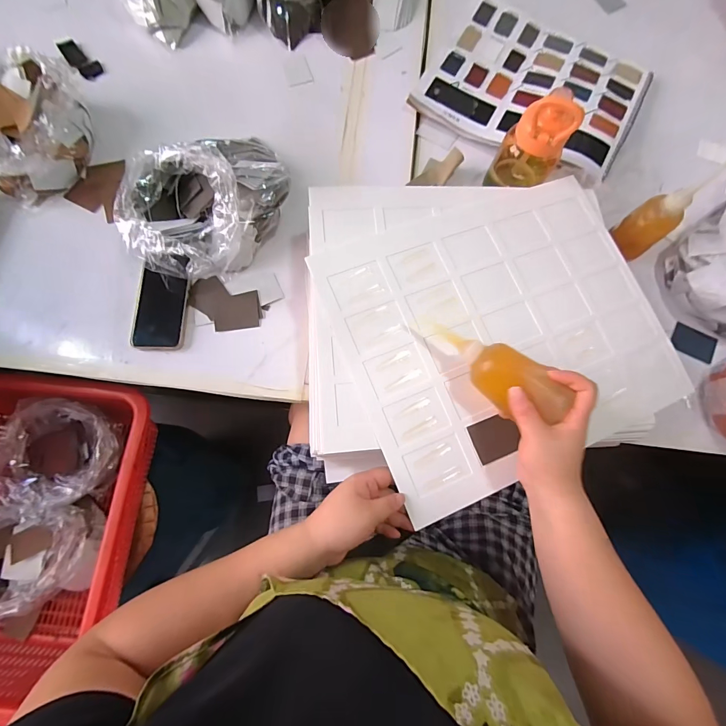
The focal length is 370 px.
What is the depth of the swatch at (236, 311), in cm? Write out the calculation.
Endpoints: (210, 319), (261, 318)
Physical size ≈ 7.8 cm
Apparent size = √((261 - 210)² + (319 - 318)²) = 51 px
Distance = focal length × physical size / apparent size = 370 × 7.8 / 51 = 56.6 cm
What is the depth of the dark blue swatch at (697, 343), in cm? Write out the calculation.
Endpoints: (672, 333), (714, 353)
Physical size ≈ 7.5 cm
Apparent size = √((714 - 672)² + (353 - 333)²) = 47 px
Distance = focal length × physical size / apparent size = 370 × 7.5 / 47 = 59.0 cm
